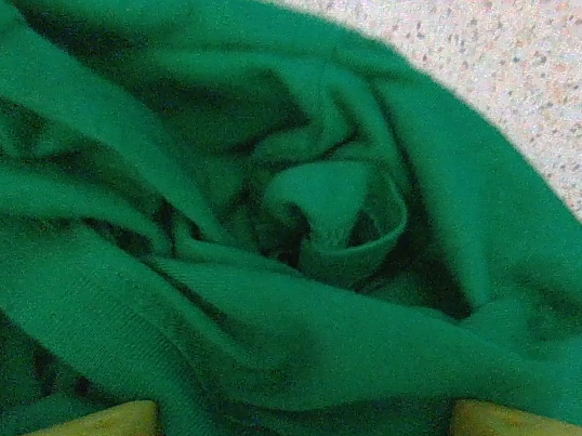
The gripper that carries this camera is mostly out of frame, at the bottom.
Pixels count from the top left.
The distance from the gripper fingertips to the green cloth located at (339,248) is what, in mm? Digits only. 40
